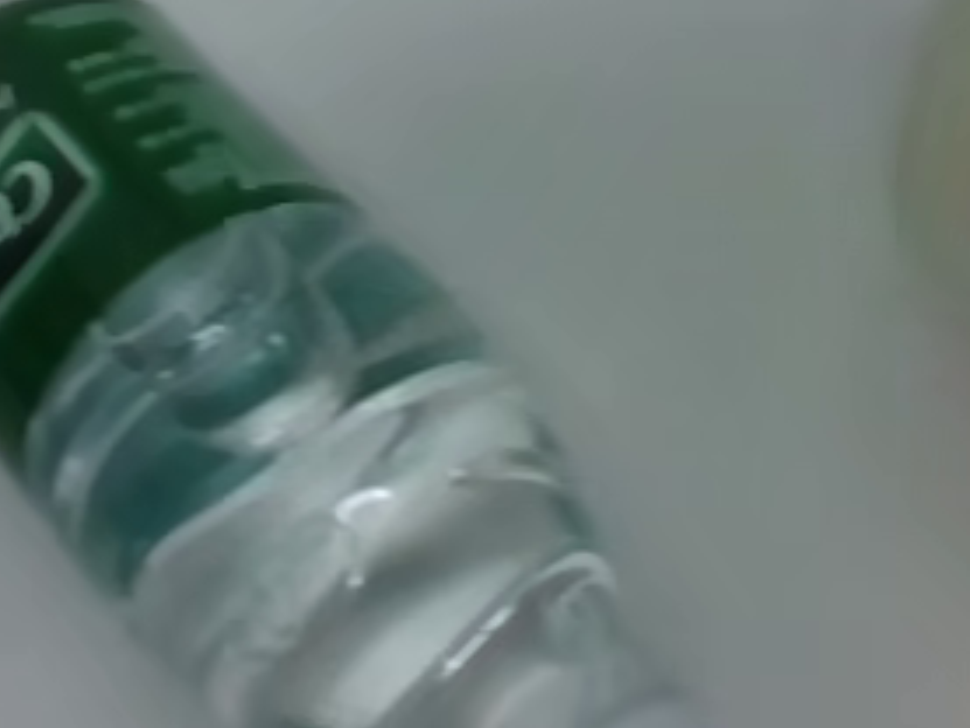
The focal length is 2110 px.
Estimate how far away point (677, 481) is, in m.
0.302
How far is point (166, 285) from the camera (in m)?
0.263
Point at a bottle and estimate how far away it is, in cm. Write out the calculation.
Position in the image: (257, 421)
Edges: (116, 601), (464, 318)
Apparent span = √((464 − 116)² + (601 − 318)²) = 449 px
Real span ≈ 5.5 cm
Distance = focal length × real span / apparent span = 2110 × 5.5 / 449 = 25.8 cm
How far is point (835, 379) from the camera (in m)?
0.308
